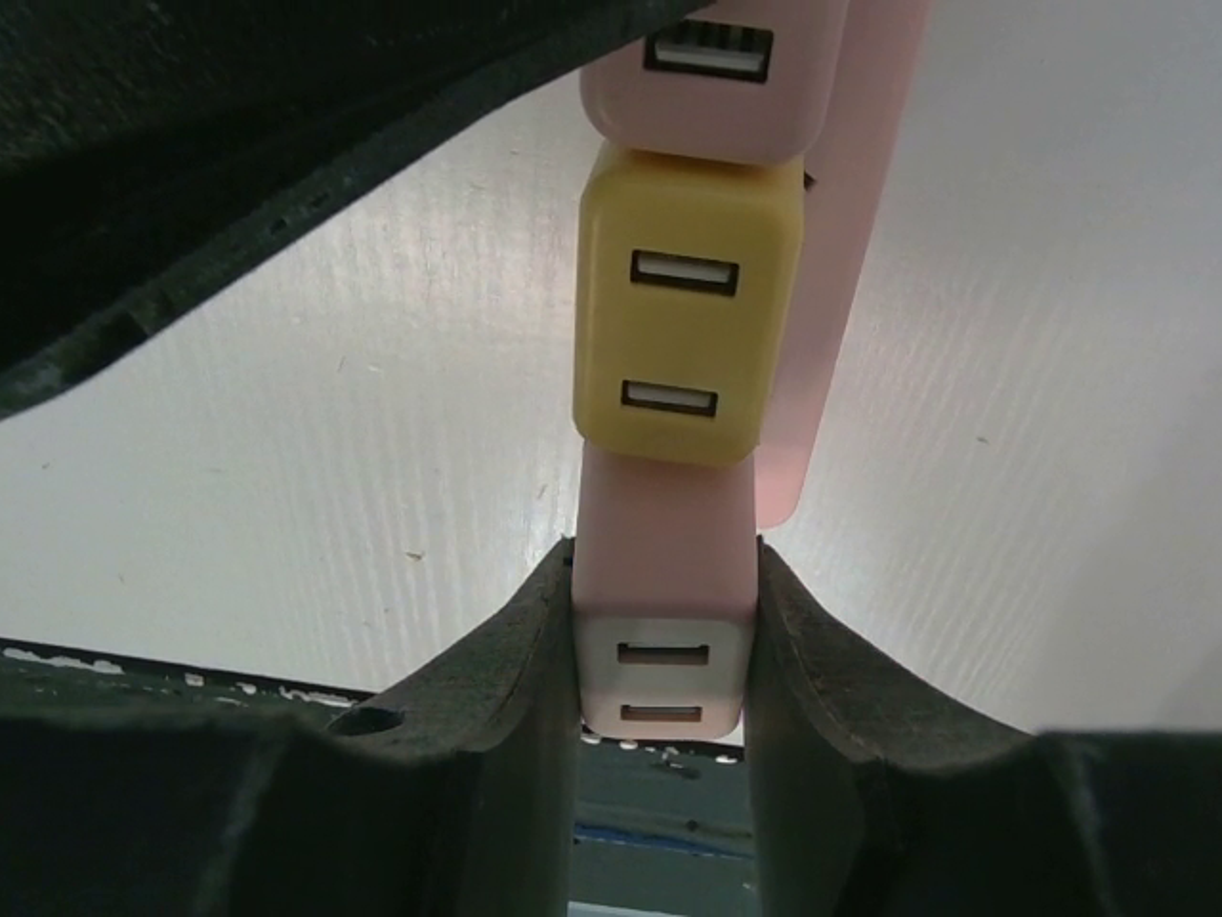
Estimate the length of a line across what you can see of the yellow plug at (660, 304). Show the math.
Physical size ≈ 2.5 cm
Edge pixels: (576, 297), (784, 316)
Size in pixels = √((784 − 576)² + (316 − 297)²) = 209 px
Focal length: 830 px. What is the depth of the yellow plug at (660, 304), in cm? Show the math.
Distance = focal length × physical size ÷ size in pixels = 830 × 2.5 ÷ 209 = 9.9 cm
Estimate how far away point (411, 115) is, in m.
0.068
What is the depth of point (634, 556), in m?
0.112
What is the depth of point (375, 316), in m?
0.186
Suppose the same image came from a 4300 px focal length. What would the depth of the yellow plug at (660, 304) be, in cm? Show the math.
Distance = focal length × physical size ÷ size in pixels = 4300 × 2.5 ÷ 209 = 51.4 cm
